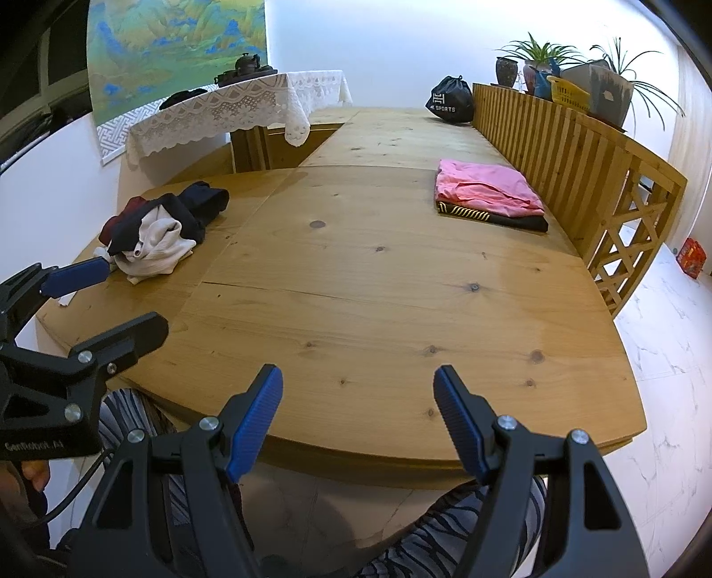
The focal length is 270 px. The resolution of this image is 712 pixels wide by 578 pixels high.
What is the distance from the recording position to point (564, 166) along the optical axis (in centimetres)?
46.0

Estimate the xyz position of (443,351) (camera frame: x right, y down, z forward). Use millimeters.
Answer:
(107, 66, 305)

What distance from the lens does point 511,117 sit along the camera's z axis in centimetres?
72.8

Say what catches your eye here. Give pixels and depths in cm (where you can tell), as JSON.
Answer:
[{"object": "wooden slatted railing", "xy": [579, 151]}, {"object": "black drawstring bag", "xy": [450, 105], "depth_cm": 117.7}, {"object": "wooden table", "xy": [401, 294], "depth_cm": 37.0}, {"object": "folded pink garment", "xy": [487, 187], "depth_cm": 53.9}, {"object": "lace-covered side table", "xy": [232, 109]}]

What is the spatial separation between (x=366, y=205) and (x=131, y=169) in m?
1.032

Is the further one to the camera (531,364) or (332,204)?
(332,204)

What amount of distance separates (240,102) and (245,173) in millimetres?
232

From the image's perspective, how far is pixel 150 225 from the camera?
395 millimetres

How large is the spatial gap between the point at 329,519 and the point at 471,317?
57.3 cm

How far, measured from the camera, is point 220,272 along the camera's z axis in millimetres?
420

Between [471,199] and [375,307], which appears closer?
[375,307]

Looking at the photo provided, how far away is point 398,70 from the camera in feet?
4.918

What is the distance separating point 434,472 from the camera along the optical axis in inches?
9.21

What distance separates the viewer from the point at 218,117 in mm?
641

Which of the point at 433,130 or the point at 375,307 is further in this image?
the point at 433,130

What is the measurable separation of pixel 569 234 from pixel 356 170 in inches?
22.16

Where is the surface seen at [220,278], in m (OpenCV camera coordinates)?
(-0.213, -0.026, 0.409)

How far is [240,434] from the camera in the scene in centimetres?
7.1
